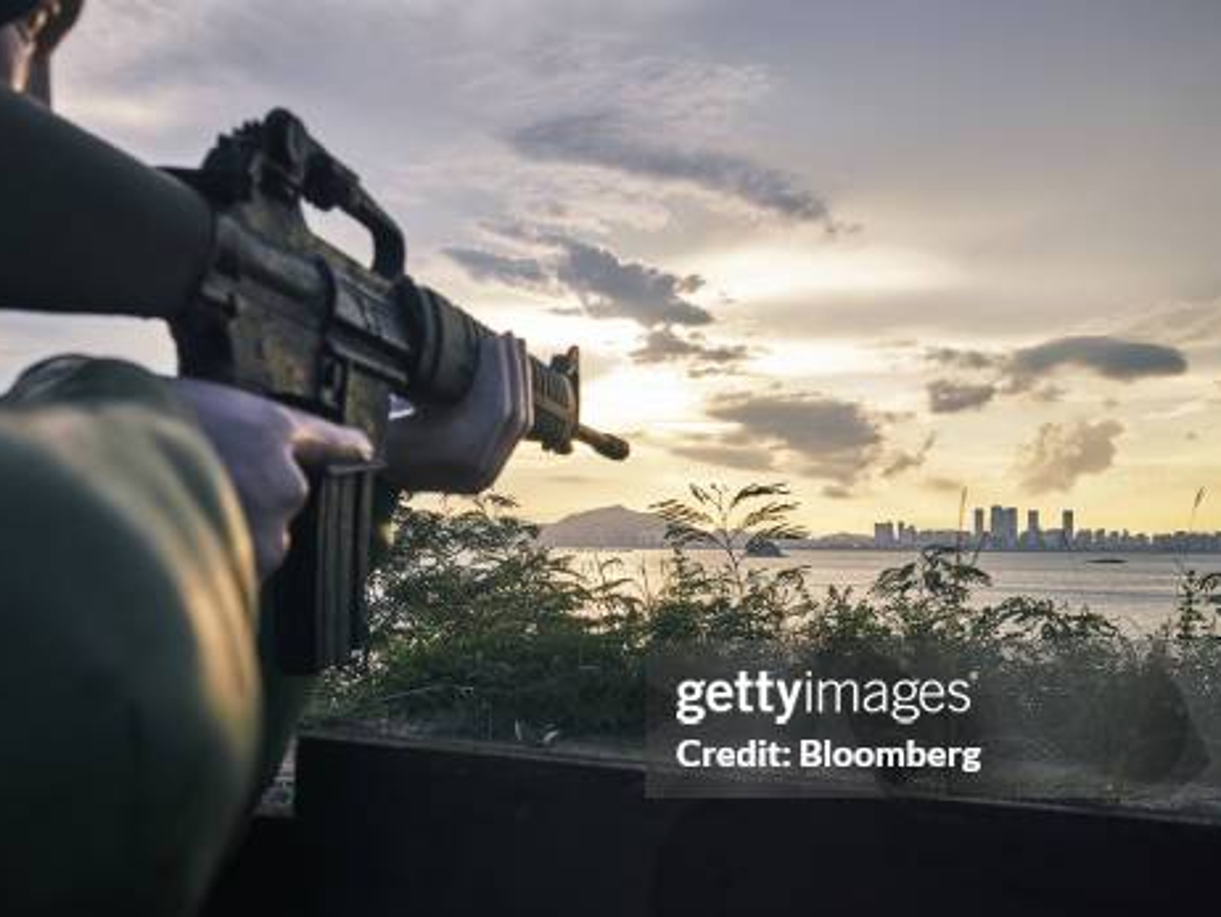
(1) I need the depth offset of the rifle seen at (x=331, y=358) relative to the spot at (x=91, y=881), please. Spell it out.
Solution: Nineteen inches
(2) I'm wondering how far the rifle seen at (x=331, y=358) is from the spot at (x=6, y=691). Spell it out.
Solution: Twenty inches
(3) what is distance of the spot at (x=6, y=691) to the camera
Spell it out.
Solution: Twenty-one inches
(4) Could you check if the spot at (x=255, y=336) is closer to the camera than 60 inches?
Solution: Yes
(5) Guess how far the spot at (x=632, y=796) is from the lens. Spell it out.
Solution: Thirty-six inches
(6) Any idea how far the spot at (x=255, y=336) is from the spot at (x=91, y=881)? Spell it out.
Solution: Eighteen inches
